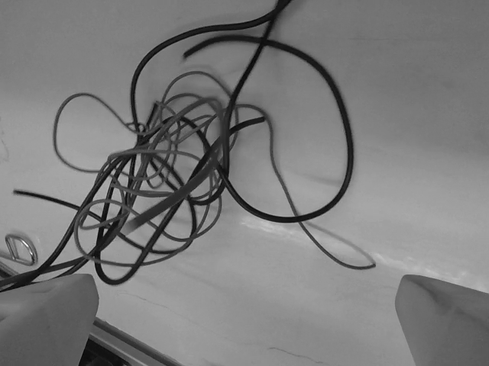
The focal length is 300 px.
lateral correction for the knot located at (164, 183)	left
